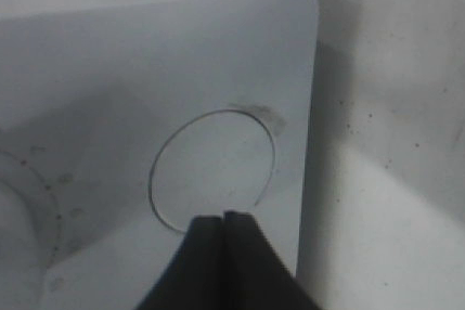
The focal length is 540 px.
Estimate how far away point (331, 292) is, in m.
0.18
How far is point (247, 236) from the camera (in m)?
0.10
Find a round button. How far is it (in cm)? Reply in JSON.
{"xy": [211, 167], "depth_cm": 13.8}
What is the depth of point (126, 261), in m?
0.14
